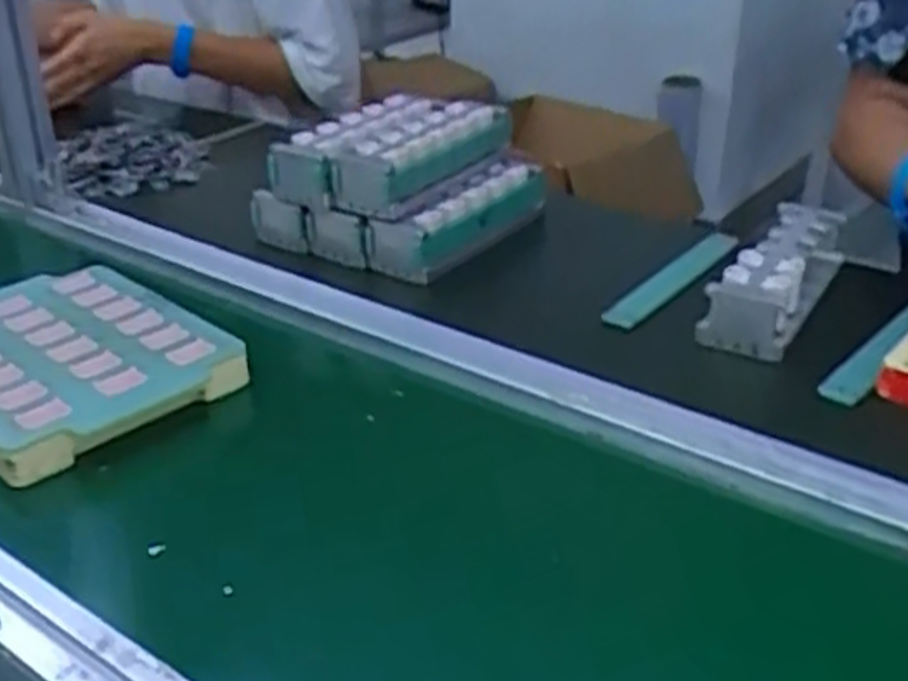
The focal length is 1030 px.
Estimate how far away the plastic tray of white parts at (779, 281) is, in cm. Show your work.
Edges: (816, 207), (723, 351)
Real span ≈ 12.7 cm
Apparent span = √((816 - 723)² + (351 - 207)²) = 171 px
Distance from the camera = focal length · real span / apparent span = 1030 · 12.7 / 171 = 76.5 cm
